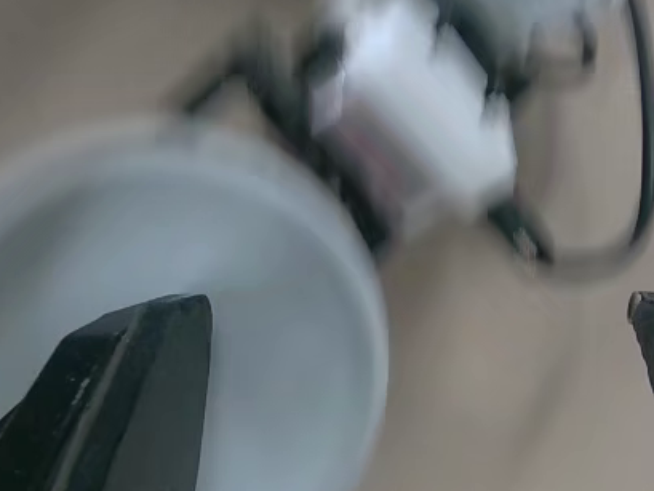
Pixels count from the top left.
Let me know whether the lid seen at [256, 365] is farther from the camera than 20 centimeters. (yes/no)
No.
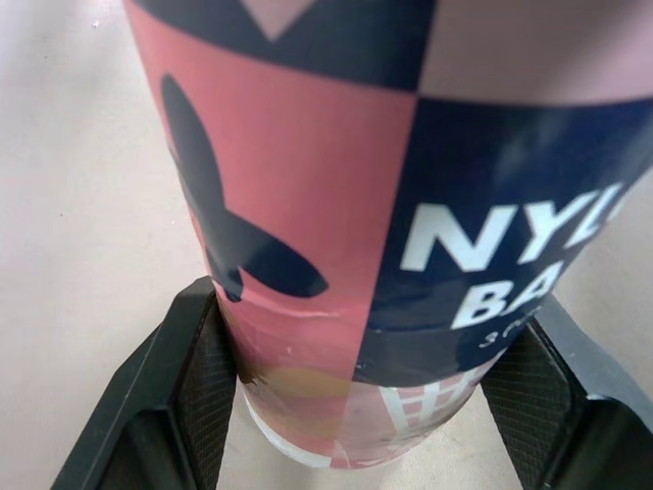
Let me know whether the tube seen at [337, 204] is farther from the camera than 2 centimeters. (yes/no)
Yes.
